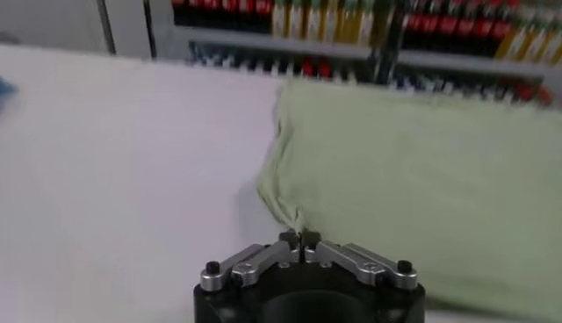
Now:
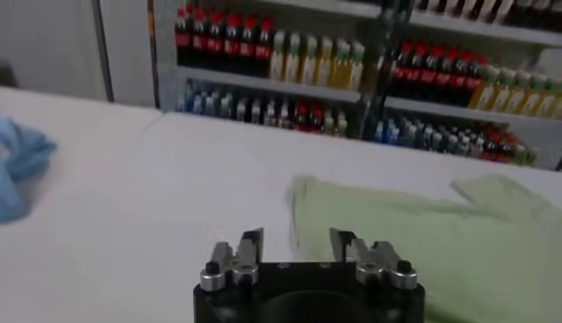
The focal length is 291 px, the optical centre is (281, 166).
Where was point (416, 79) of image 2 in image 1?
[435, 28]
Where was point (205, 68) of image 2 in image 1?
[203, 26]
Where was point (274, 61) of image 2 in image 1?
[276, 15]
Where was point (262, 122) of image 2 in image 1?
hidden
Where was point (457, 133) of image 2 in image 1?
[482, 91]
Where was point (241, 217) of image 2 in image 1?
[209, 158]
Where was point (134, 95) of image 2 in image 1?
hidden
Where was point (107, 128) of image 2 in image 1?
[79, 76]
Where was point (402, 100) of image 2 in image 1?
[418, 54]
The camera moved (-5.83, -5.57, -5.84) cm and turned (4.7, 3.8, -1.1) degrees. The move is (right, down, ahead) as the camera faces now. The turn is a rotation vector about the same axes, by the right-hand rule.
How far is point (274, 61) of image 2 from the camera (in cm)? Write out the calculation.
Match in image 1: (276, 15)
Lens distortion: small
With the camera's turn undone = (276, 15) rotated by (-4.7, -3.8, 1.1) degrees = (260, 43)
Parallax in y = 43 - 61 = -18 px
Pixels from centre = 43 - 166 = -123 px
Depth = (focal length × move down - pixels from centre × move ahead) / parallax = (291 × (-5.57) - (-123) × (-5.84)) / (-18) = (-1620.87 - 718.32) / (-18) = -2339.19 / (-18) = 130.0 cm
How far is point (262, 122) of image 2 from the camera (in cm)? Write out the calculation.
Match in image 1: hidden, so can't triangulate
Estimated depth ≈ 144.3 cm
